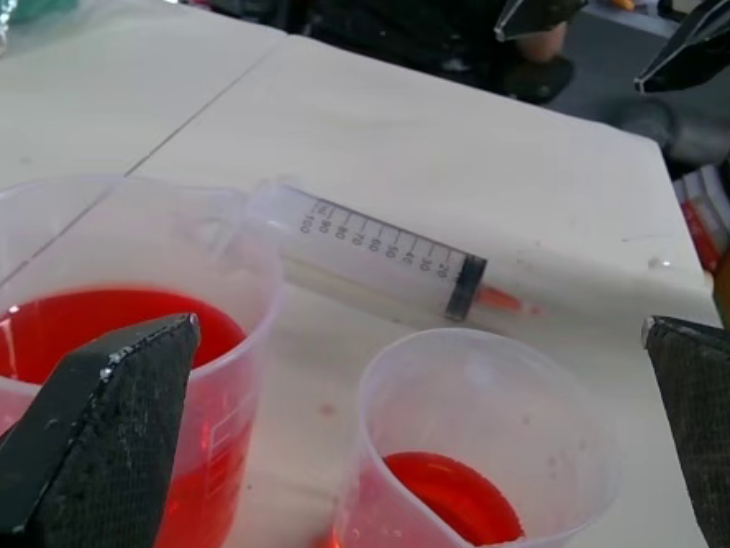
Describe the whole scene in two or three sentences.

A white work table holds two translucent plastic containers with red liquid in them, a larger one on the left and a smaller one at the bottom centre. A clear graduated syringe with a dark plunger seal lies on its side behind them. Dark, textured gripper fingers show at the left and right edges, and the background has some clutter beyond the table.

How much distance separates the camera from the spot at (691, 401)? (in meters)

0.089m

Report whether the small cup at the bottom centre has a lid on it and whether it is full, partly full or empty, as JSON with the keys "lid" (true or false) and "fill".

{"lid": false, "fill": "partly full"}

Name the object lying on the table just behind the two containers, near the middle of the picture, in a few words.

A large plastic syringe

